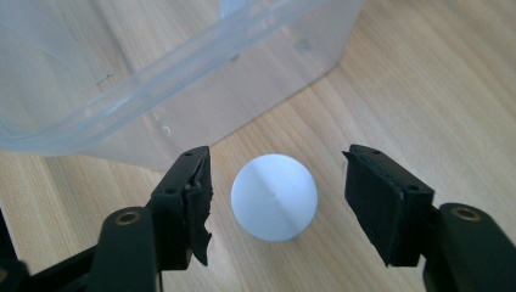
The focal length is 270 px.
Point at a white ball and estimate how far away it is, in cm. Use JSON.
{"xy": [274, 189], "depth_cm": 12.3}
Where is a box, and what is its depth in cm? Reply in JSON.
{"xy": [121, 71], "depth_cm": 20.5}
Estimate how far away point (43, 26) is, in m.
0.222
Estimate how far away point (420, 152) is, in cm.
17.3
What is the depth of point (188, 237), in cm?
7.3
